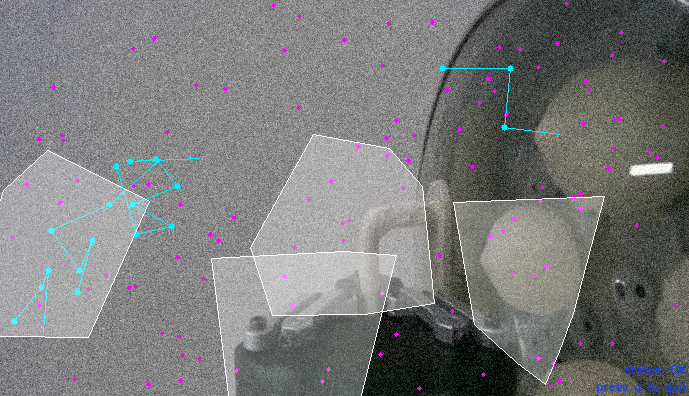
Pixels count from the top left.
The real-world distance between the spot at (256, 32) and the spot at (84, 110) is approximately 23 cm.
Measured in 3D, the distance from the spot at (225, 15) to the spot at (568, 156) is 43 cm.
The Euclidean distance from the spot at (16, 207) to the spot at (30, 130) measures 9 cm.
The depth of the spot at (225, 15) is 45 cm.
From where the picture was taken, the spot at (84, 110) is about 43 cm away.
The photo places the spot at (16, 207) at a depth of 42 cm.
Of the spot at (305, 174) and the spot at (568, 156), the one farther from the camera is the spot at (305, 174).
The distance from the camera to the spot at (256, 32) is 46 cm.
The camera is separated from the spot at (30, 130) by 42 cm.
